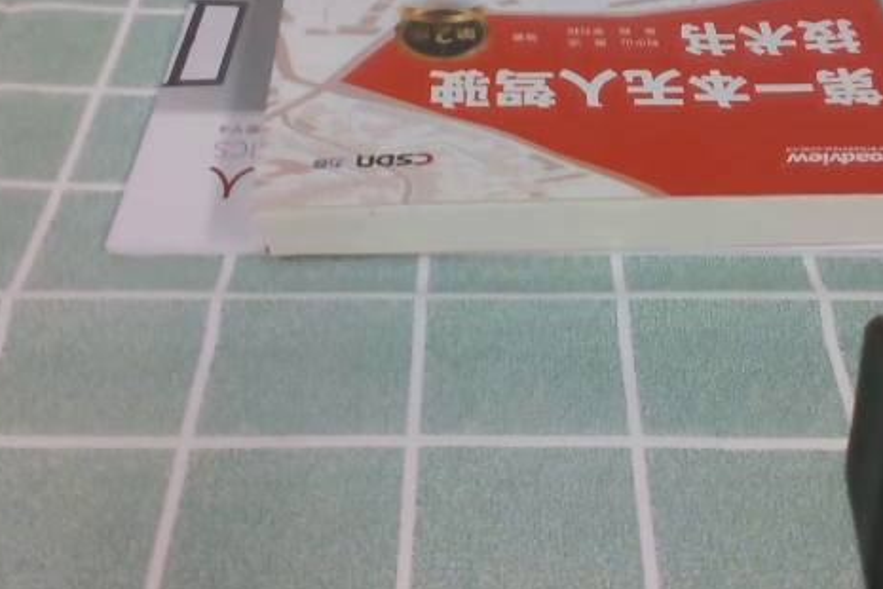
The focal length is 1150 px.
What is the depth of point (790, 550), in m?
0.236
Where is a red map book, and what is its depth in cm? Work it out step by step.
Location: (576, 12)
Edge pixels: (284, 12), (882, 3)
Apparent size = √((882 − 284)² + (12 − 3)²) = 598 px
Actual size ≈ 18.1 cm
Depth = focal length × actual size / apparent size = 1150 × 18.1 / 598 = 34.8 cm
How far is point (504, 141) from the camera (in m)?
0.305
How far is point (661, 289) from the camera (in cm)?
28.9
